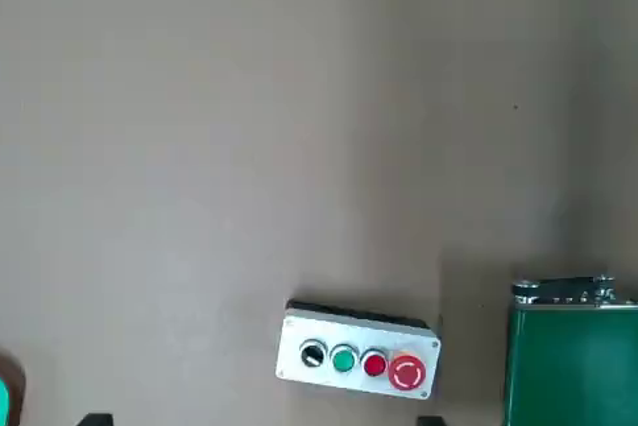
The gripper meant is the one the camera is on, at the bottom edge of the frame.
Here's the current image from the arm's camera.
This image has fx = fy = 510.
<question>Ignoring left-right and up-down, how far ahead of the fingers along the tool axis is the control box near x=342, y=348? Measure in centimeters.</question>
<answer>About 37.6 centimeters along the axis.</answer>
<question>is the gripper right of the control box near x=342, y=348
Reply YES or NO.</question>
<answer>NO</answer>
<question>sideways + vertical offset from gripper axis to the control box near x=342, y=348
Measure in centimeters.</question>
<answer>It's 5.0 centimeters to the right and 9.3 centimeters down in the gripper's frame.</answer>
